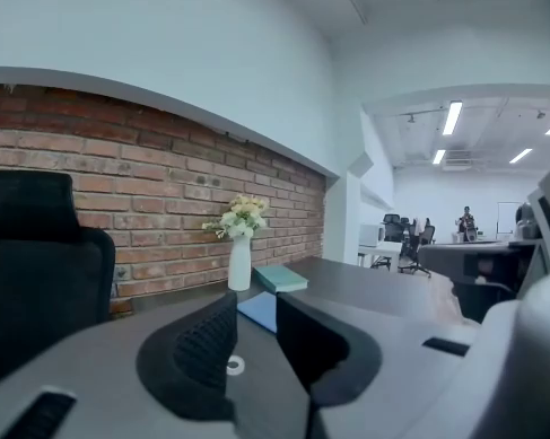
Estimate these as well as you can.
| shallower of pixel column 147, row 116 and pixel column 169, row 64 | pixel column 169, row 64 |
| lens-to-pixel column 285, row 283 distance | 69.5 centimeters |
| camera-to-pixel column 151, row 93 distance | 35.5 centimeters |
| pixel column 156, row 145 z-depth | 48.8 centimeters |
| closer one (pixel column 293, row 260, pixel column 370, row 131) | pixel column 293, row 260 |
| 3D dist pixel column 169, row 64 to pixel column 147, row 116 | 19.7 centimeters |
